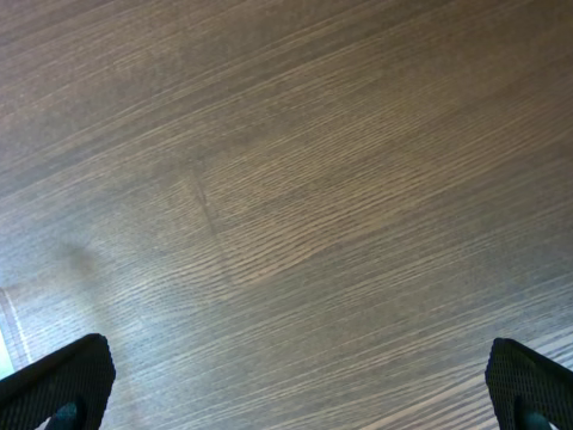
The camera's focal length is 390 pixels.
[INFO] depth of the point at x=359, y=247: 0.279 metres
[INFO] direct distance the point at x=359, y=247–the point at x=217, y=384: 0.141 metres
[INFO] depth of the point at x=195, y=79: 0.317 metres
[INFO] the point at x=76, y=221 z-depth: 0.313 metres
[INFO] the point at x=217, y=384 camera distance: 0.279 metres
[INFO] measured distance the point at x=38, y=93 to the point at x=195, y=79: 0.138 metres
